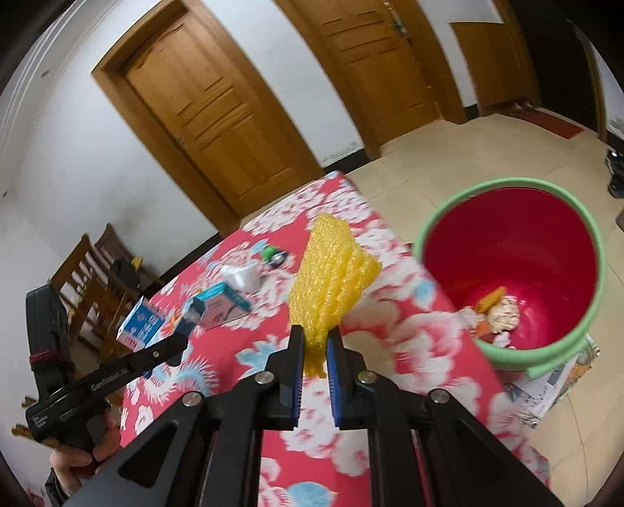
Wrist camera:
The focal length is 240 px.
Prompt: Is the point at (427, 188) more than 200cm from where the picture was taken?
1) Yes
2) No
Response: 2)

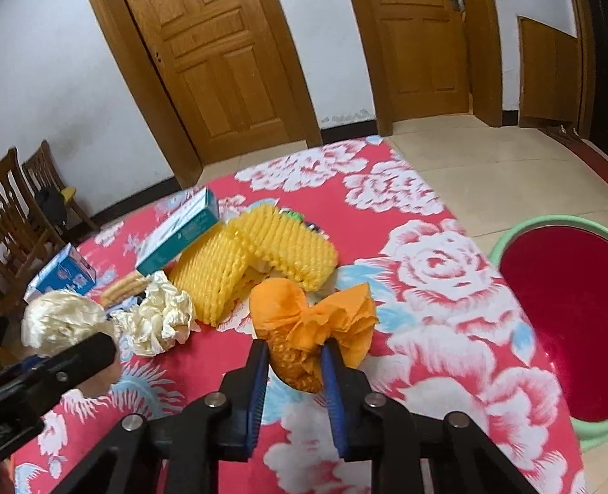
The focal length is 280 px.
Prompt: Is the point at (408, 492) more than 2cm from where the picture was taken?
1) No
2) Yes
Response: 2)

